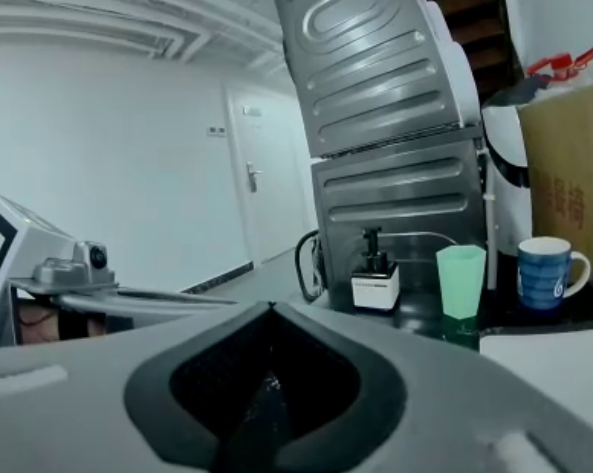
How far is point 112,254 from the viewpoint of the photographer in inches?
55.57

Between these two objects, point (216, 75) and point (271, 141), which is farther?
point (271, 141)

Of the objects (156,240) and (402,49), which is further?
(156,240)

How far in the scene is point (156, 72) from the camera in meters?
1.483

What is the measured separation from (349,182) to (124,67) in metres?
2.065

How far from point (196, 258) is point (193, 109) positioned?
1.399 metres

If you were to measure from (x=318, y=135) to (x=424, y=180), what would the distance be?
1.153ft

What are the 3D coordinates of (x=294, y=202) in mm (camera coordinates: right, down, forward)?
(-27, -433, 2902)

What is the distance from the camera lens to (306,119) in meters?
0.701

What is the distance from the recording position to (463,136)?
0.468 m

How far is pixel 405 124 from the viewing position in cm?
53.7

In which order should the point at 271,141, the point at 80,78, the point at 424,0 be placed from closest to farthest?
the point at 424,0
the point at 80,78
the point at 271,141

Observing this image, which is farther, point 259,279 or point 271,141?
point 271,141

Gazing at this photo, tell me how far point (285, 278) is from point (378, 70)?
1.926m

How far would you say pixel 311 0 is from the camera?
1.746ft

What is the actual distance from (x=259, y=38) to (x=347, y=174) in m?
2.174

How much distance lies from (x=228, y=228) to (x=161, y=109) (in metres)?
1.269

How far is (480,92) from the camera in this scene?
154.9 cm

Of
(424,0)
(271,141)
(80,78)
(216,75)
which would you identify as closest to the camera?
(424,0)

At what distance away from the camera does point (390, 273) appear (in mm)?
360

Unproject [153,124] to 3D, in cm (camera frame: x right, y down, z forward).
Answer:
(-119.4, -90.0, 155.1)

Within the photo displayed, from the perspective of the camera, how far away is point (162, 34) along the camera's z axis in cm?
122.5

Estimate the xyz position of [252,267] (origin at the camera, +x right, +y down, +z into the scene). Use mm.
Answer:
(-457, 339, 2442)
